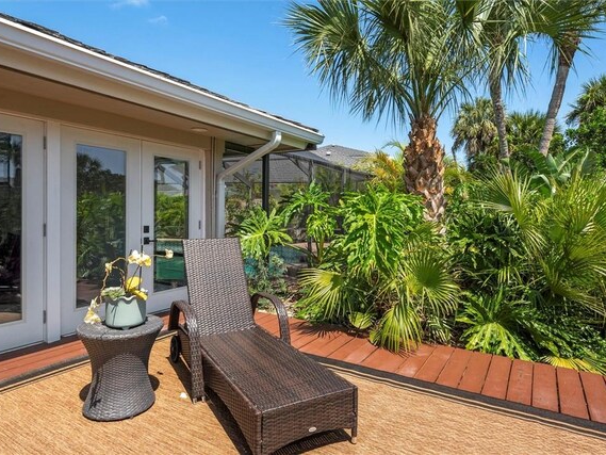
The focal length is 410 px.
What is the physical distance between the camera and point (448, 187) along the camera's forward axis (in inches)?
415

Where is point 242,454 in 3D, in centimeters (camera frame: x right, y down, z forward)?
(-38, 143, 258)

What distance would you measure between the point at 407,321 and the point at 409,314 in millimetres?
77

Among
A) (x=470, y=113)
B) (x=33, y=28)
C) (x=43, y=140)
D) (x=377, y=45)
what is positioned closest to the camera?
(x=33, y=28)

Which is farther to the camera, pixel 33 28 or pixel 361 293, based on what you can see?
pixel 361 293

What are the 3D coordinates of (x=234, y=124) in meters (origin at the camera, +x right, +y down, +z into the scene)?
(-0.89, -1.35, 5.33)

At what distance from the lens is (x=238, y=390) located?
2.62m

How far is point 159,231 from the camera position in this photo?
5.78 meters

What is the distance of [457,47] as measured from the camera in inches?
207

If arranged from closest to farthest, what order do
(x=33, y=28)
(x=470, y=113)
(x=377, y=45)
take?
(x=33, y=28)
(x=377, y=45)
(x=470, y=113)

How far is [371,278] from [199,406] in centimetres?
263

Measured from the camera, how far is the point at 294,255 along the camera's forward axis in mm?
8139

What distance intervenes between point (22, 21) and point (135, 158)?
7.74 feet

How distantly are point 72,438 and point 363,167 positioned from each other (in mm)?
13235

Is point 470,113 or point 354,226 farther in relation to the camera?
point 470,113

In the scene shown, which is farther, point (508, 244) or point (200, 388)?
point (508, 244)

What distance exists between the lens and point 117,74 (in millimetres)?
3622

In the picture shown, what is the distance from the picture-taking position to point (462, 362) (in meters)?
4.19

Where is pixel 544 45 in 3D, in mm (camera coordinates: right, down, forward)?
(3167, -2387, 5445)

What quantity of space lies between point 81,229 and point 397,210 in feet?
12.3

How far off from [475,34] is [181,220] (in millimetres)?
4737

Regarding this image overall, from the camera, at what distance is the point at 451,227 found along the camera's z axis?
17.8 ft

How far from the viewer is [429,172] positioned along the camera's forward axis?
241 inches
